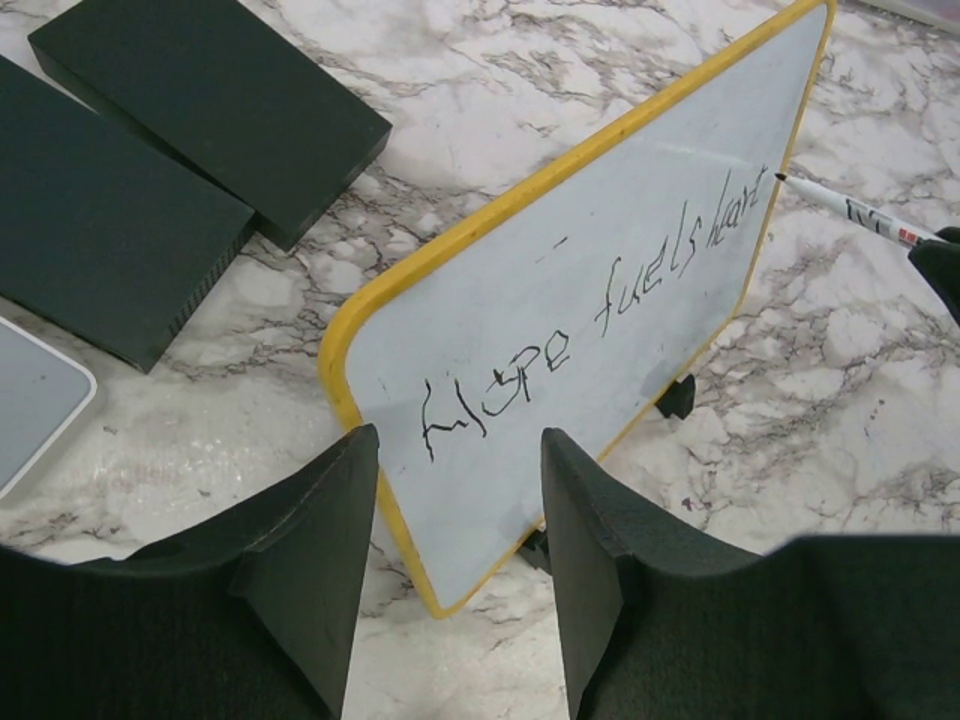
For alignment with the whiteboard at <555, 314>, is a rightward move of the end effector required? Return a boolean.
true
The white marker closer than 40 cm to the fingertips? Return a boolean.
true
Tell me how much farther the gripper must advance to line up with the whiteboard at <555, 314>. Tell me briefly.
Looks like 7.5 cm.
